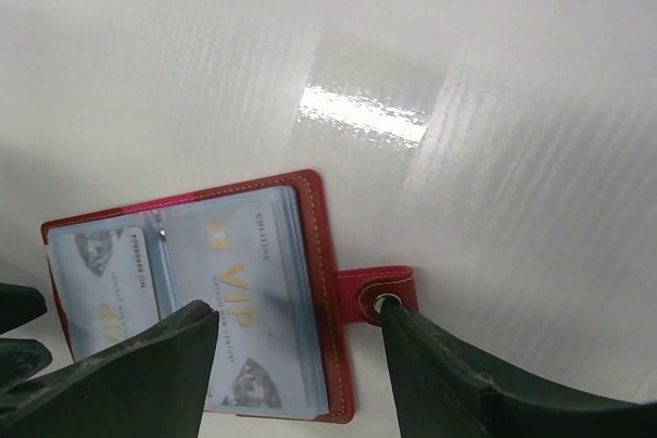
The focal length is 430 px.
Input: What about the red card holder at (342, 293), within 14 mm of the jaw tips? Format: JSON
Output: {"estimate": false}
